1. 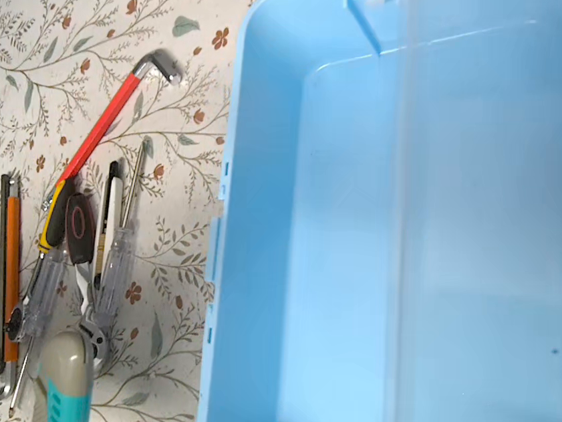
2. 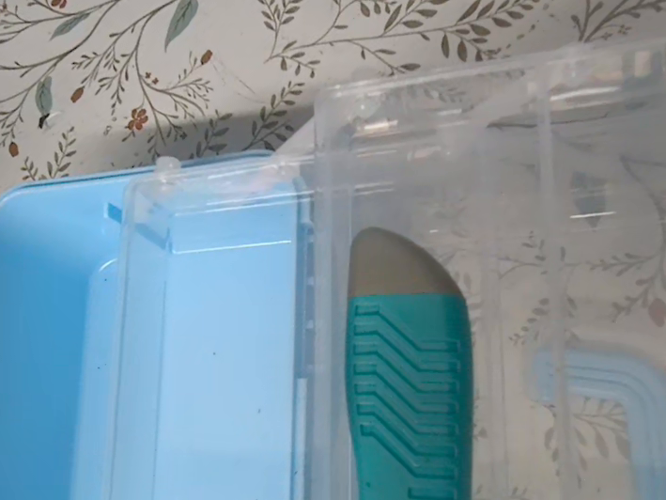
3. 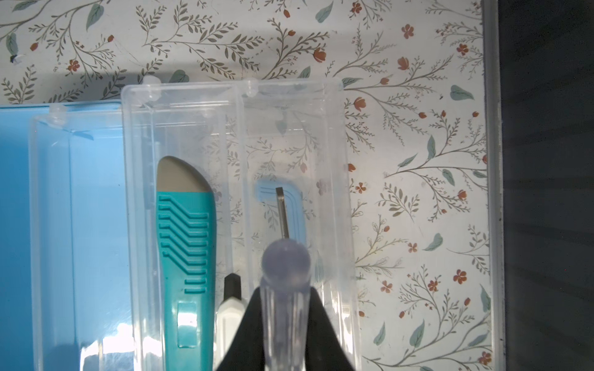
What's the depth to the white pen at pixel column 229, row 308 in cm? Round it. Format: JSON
{"result_cm": 12}
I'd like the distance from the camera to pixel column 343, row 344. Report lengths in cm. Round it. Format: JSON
{"result_cm": 24}
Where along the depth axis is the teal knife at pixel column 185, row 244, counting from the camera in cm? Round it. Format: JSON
{"result_cm": 12}
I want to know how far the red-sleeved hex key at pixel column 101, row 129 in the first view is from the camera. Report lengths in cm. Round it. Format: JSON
{"result_cm": 40}
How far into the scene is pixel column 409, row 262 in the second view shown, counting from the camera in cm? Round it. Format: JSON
{"result_cm": 17}
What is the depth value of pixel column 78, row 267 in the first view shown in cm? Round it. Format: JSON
{"result_cm": 36}
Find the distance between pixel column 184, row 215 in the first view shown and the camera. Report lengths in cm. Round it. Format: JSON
{"result_cm": 34}
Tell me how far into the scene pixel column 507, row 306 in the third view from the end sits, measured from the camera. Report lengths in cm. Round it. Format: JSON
{"result_cm": 23}
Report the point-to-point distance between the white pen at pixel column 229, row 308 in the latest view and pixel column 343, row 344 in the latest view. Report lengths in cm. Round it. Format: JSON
{"result_cm": 19}
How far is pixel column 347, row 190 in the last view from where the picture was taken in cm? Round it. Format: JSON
{"result_cm": 25}
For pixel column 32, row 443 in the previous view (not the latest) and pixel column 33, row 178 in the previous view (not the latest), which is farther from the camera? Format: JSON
{"result": "pixel column 33, row 178 in the previous view (not the latest)"}
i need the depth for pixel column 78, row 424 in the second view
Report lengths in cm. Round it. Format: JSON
{"result_cm": 32}
